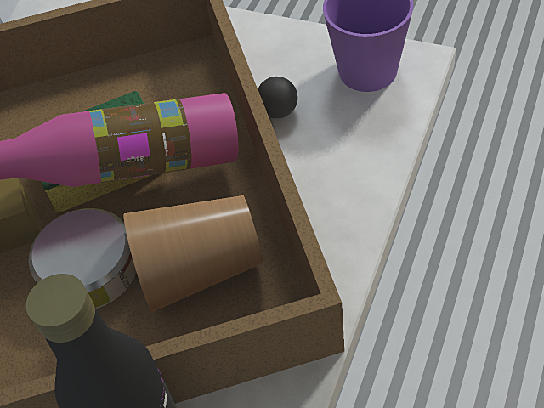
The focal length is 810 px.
* **3D distance between the cup at pixel x=367, y=52 and the can at pixel x=86, y=253:** 12.0 in
* **farther from camera (the spot at pixel x=84, y=343 vs the can at pixel x=86, y=253):** the can at pixel x=86, y=253
* **lens-to-cup at pixel x=367, y=52 distance:** 28.7 in
* **the spot at pixel x=1, y=135 distance to camera:** 31.1 in
* **which farther the spot at pixel x=494, y=173 vs the ball at pixel x=278, y=97:** the spot at pixel x=494, y=173
* **the spot at pixel x=119, y=407-the spot at pixel x=155, y=195 closer to camera:** the spot at pixel x=119, y=407
* **the spot at pixel x=239, y=169 camera range:** 28.9 in
* **distance from the spot at pixel x=1, y=135 to the ball at pixel x=278, y=97:** 10.9 in
